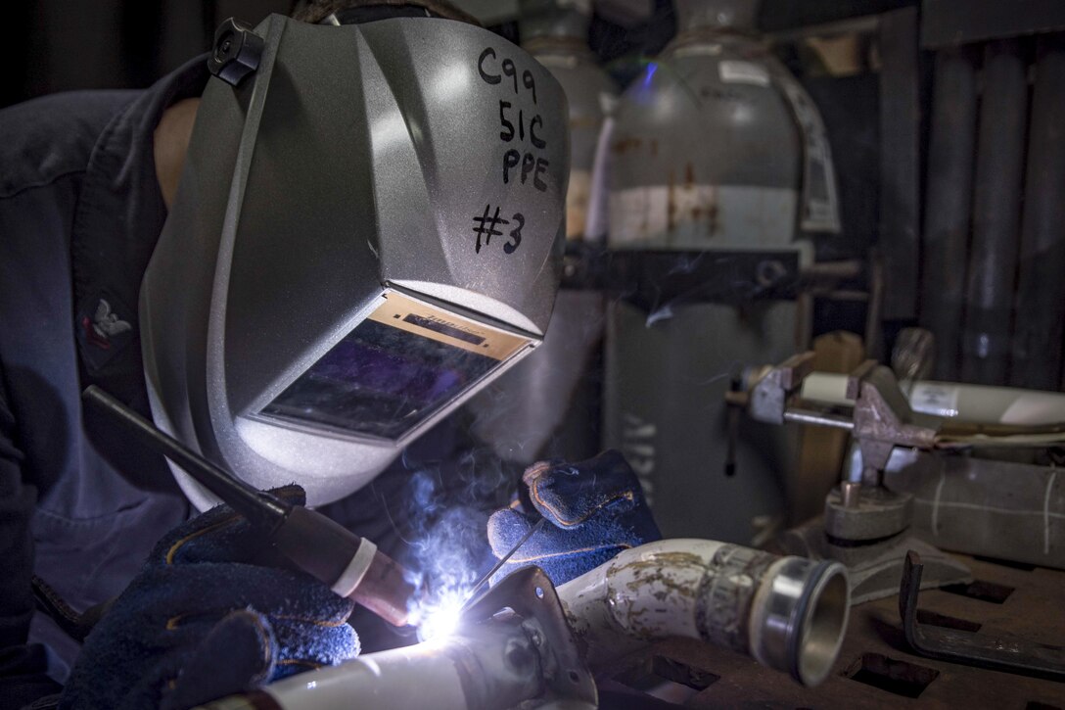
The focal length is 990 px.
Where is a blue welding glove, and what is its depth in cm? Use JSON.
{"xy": [573, 516], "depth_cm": 67.6}
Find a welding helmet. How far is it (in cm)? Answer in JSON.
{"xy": [352, 245], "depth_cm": 61.4}
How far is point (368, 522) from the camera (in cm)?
90.4
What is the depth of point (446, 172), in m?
0.62
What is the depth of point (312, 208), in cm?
62.6
